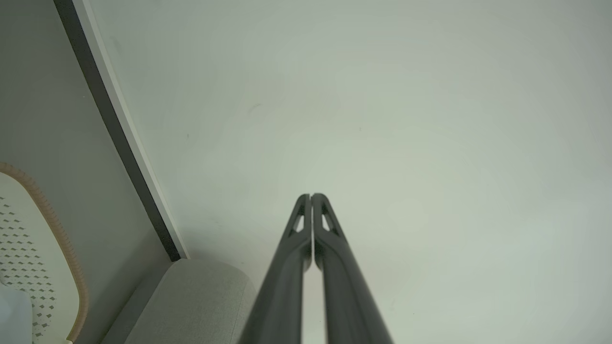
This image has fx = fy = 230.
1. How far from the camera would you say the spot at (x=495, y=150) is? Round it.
58 cm.
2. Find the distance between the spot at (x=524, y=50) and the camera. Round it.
46 cm.
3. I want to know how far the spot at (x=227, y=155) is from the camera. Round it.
60 cm.
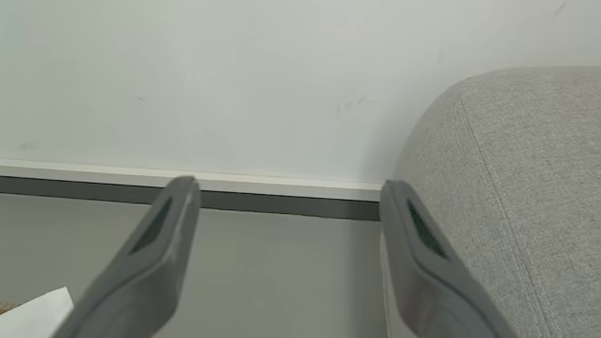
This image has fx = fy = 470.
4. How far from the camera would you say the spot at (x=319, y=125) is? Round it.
64 cm.
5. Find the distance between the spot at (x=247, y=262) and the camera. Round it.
67 cm.
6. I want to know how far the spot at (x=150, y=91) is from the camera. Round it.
63 cm.
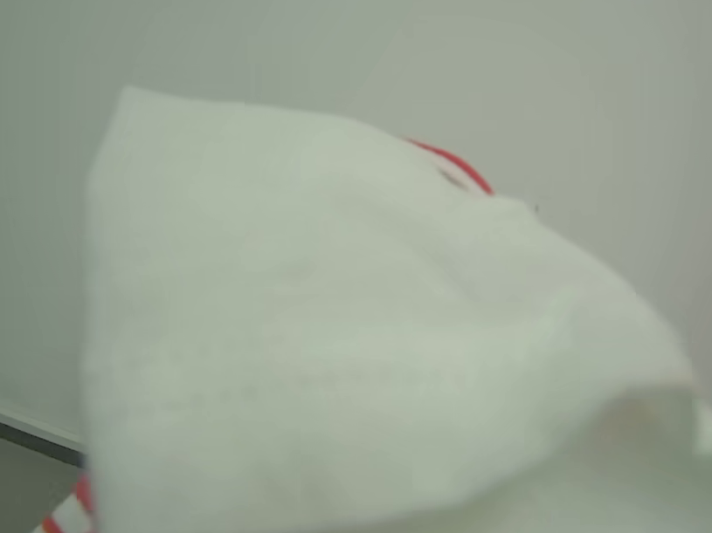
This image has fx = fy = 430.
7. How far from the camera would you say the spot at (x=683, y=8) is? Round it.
37 cm.
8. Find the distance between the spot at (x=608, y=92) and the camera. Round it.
41 cm.
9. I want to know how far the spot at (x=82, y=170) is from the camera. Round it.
65 cm.
